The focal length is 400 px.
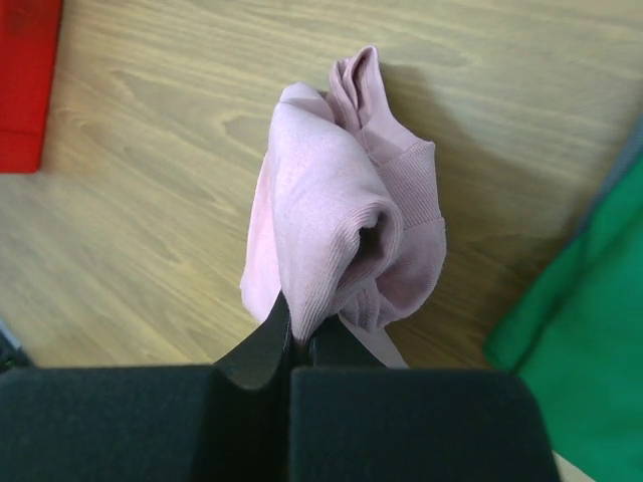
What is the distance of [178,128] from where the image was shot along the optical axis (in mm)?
394

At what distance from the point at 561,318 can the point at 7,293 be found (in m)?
0.789

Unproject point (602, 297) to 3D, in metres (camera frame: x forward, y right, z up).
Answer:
(0.176, 0.126, -0.025)

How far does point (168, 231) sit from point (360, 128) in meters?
0.254

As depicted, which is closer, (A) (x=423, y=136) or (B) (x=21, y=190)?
(A) (x=423, y=136)

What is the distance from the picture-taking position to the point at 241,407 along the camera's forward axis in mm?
46

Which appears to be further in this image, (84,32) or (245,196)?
(84,32)

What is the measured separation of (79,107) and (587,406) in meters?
0.576

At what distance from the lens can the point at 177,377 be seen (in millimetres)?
34

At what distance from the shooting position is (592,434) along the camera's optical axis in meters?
0.183

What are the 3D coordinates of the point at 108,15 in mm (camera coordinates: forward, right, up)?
(437, -243, 255)

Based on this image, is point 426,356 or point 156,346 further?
point 156,346

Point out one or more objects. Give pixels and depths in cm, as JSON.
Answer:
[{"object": "green shirt", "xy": [583, 321], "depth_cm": 18.3}, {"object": "cloth", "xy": [327, 231], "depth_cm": 10.3}]

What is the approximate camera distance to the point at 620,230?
0.578 feet

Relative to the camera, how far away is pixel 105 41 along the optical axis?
17.43 inches

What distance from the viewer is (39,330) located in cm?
60.0

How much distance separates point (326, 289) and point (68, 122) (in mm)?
540

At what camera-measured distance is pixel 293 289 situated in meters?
0.108
